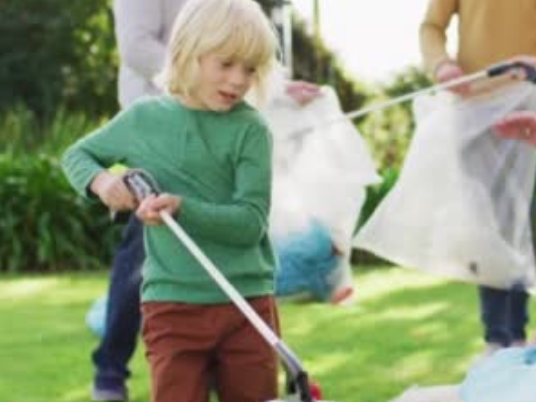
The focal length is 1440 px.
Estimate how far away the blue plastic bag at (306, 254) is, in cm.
409.0
